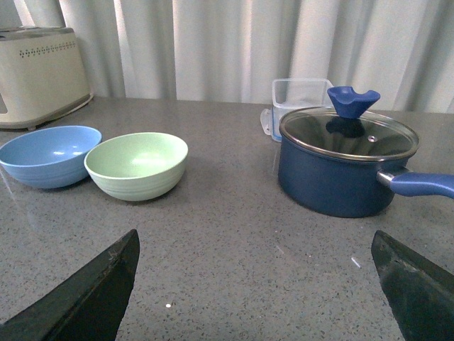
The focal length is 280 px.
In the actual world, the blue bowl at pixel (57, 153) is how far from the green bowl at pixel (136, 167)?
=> 144 mm
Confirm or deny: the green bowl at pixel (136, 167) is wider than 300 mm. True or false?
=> False
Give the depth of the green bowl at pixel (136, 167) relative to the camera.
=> 440 mm
